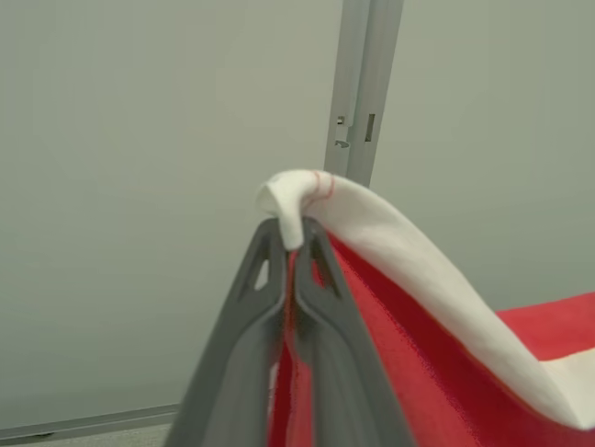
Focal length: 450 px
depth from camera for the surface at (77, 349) ~55 centimeters
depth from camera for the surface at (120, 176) ~47 centimeters
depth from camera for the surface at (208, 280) ~56 centimeters
